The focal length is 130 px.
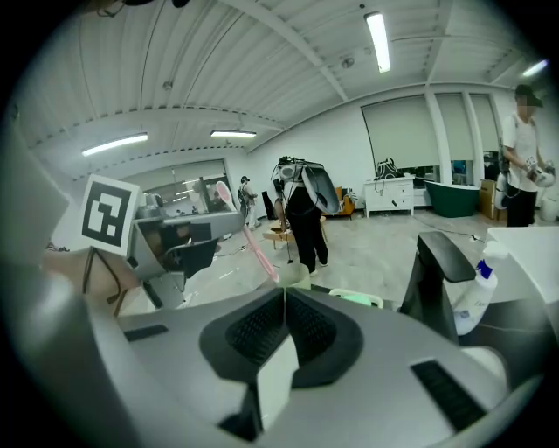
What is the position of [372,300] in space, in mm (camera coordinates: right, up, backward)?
(200, -172, -235)

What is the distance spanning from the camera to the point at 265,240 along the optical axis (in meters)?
2.932

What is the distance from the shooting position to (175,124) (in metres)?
1.872

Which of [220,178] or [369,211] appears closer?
[369,211]

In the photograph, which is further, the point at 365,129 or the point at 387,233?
the point at 365,129

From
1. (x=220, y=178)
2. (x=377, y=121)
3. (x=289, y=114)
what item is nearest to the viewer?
(x=377, y=121)

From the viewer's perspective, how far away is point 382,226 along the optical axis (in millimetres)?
2087

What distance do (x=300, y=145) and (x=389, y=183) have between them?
256.0cm

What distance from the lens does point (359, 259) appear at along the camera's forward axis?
1.484 metres

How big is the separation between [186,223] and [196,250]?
5.6 centimetres

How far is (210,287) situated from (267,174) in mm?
3960

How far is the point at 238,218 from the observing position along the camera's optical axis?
17.5cm

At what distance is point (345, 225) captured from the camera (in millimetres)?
2562

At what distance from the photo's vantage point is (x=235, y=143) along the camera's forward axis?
4.056 m

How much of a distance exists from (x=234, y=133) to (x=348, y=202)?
9.796ft

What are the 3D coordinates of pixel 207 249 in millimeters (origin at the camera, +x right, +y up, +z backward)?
(-110, -39, -176)

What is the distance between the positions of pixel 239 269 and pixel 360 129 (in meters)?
3.945

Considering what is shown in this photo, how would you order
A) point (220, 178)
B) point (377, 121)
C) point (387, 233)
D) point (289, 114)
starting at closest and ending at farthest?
point (387, 233), point (377, 121), point (289, 114), point (220, 178)

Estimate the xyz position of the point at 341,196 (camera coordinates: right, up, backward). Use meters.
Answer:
(1.499, 0.668, -3.133)

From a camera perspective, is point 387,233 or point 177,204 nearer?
point 387,233

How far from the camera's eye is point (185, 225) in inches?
4.88

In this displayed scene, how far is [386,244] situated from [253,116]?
3.715 m

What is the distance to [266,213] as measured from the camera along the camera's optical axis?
4.825 meters
